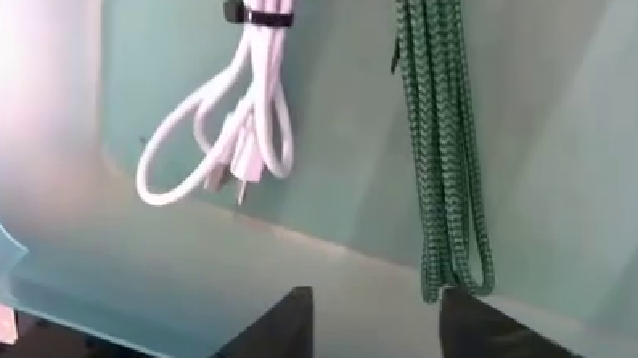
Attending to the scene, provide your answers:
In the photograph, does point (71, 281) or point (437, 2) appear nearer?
point (437, 2)

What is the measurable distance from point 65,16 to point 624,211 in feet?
0.702

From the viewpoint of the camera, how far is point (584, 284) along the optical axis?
0.623 ft

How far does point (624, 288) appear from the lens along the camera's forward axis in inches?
7.37

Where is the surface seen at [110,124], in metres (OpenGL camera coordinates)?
(-0.082, 0.021, -0.209)

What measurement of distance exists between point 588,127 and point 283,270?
126mm

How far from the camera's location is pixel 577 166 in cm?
17.6

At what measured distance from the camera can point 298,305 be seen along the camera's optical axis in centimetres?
9.3

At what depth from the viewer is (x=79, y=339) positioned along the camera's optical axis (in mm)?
190

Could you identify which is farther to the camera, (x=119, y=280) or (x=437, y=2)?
(x=119, y=280)

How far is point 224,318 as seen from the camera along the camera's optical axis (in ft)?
0.748

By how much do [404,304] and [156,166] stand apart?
11.4 centimetres

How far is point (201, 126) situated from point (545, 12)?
121 mm

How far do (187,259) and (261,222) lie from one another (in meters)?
0.039

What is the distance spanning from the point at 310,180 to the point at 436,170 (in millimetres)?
50

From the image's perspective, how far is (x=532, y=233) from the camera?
18.7cm

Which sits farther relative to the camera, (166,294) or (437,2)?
(166,294)

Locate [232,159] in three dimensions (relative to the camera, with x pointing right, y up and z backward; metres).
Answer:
(-0.031, 0.007, -0.191)

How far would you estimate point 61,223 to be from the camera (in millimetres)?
231

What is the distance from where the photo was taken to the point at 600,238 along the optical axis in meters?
0.183

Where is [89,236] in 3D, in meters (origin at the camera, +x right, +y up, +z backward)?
(-0.101, -0.026, -0.230)
